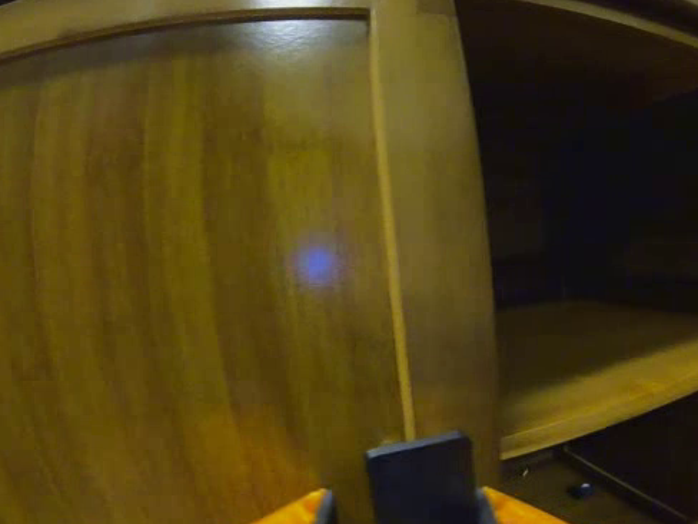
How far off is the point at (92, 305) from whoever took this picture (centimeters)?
12.5 centimeters
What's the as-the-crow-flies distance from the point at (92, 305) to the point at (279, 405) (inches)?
2.7 inches
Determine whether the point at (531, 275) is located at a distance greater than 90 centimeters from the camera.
no
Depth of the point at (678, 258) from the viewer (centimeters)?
30.3 centimeters
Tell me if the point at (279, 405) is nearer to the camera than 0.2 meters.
yes
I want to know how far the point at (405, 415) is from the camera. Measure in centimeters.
14.6 centimeters
